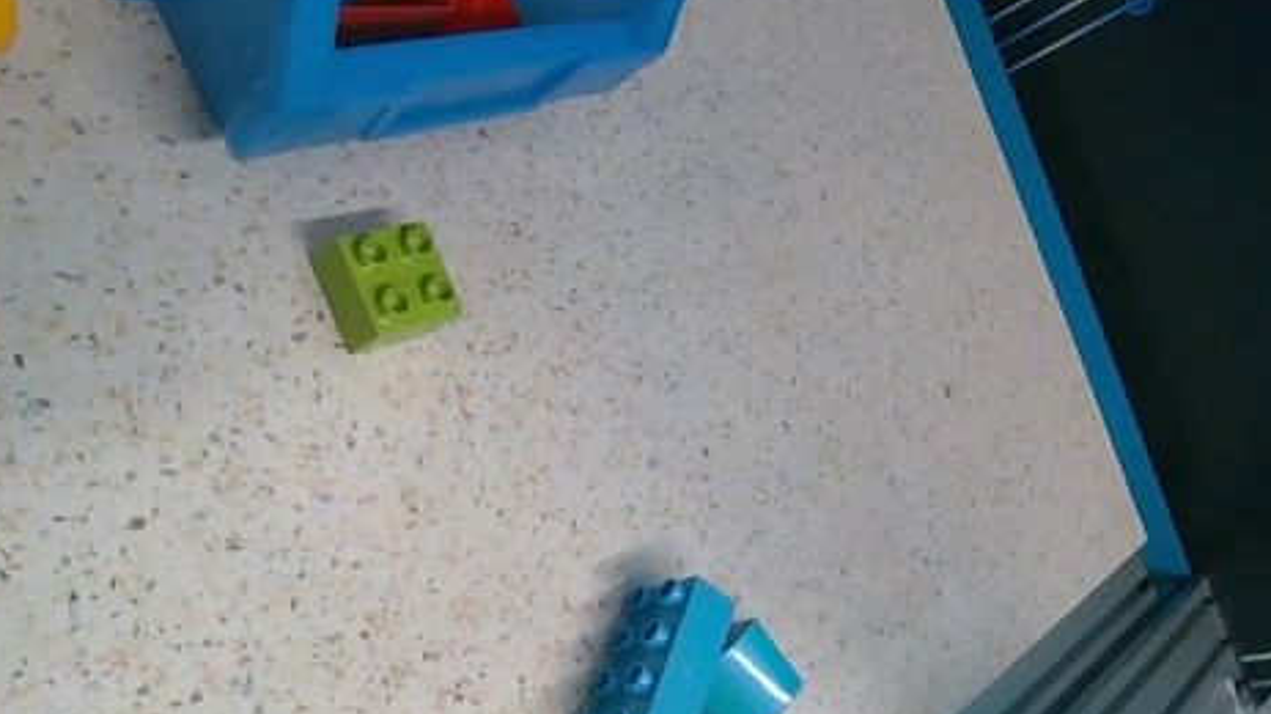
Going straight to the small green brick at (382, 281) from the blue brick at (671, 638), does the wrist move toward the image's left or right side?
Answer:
left
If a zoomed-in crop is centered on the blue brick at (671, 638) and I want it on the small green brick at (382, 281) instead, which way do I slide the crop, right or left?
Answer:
left
